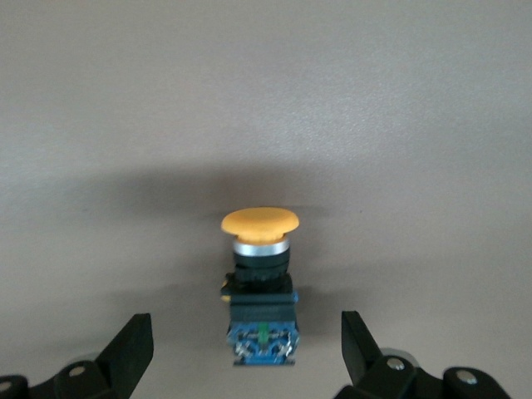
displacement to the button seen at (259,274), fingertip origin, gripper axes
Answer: The TCP reaches the button seen at (259,274) after a tool-frame translation of 0.7 cm to the right, 2.1 cm up and 0.4 cm forward.
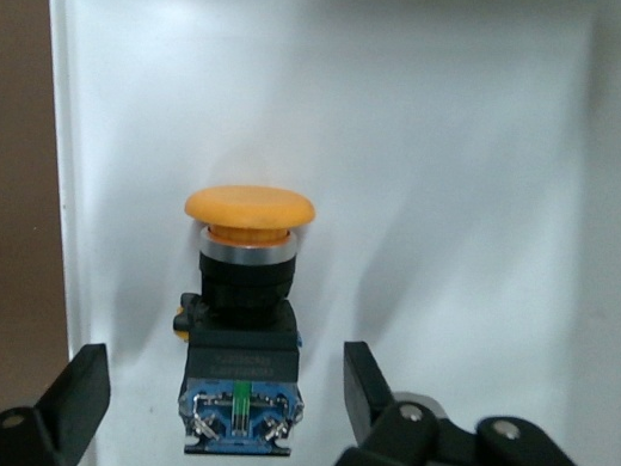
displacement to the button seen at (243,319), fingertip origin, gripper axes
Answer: The TCP reaches the button seen at (243,319) after a tool-frame translation of 0.6 cm to the right, 1.5 cm up and 0.5 cm back.
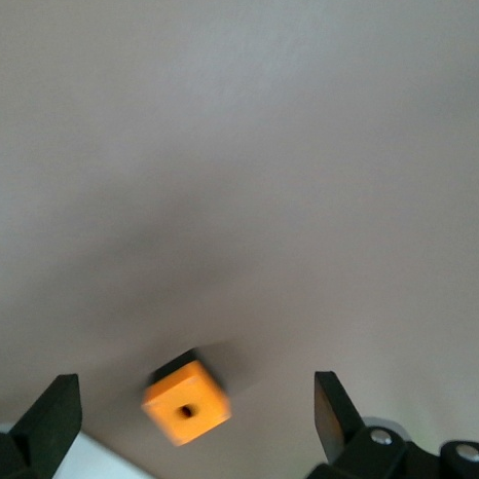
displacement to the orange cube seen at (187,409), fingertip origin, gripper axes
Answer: The TCP reaches the orange cube seen at (187,409) after a tool-frame translation of 3.1 cm to the left, 19.9 cm down and 31.4 cm forward.
